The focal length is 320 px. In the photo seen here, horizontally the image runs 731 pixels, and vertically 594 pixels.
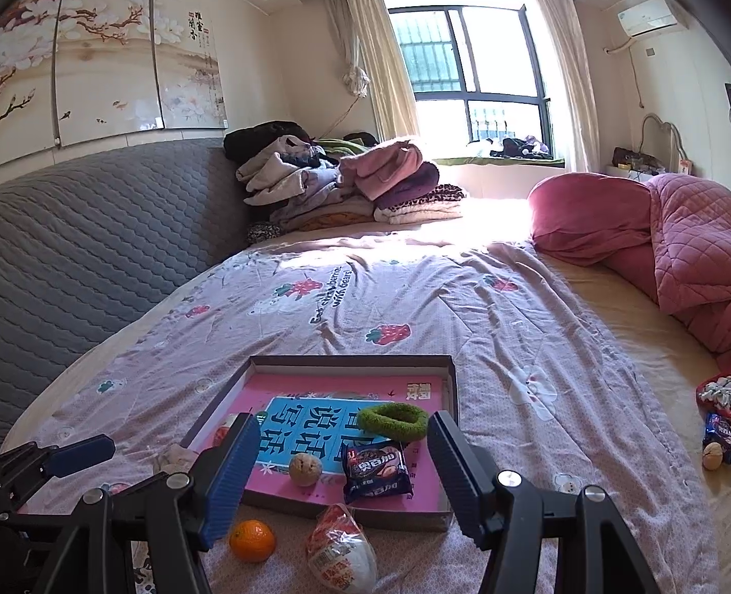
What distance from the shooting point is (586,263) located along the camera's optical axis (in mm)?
651

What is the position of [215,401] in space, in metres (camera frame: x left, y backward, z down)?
(0.199, -0.366, 0.136)

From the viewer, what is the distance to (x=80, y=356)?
56.3 cm

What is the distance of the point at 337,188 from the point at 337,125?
151.0 centimetres

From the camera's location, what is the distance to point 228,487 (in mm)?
74

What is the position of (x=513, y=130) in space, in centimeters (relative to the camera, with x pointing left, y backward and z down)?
(-161.3, -280.9, -185.8)

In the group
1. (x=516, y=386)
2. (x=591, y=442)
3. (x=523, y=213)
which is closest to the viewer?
(x=591, y=442)

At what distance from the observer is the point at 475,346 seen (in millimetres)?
450

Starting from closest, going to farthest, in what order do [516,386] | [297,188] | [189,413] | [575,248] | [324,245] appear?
[516,386]
[189,413]
[575,248]
[324,245]
[297,188]

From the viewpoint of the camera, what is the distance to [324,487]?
0.26m

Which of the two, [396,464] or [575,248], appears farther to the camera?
[575,248]

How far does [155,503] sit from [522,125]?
3.80 meters

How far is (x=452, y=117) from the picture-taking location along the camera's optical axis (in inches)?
113.35

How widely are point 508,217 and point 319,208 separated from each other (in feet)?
2.62

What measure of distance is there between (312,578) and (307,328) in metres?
0.43

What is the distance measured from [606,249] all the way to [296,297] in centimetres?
75.1

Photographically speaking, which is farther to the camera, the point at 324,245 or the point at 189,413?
the point at 324,245

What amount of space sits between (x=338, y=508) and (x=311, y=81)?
3.08 m

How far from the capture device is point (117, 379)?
0.46 meters

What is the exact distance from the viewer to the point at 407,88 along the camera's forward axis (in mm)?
2194

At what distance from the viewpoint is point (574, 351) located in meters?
0.39

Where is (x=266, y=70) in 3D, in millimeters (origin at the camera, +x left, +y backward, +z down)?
(791, -2082, -1981)
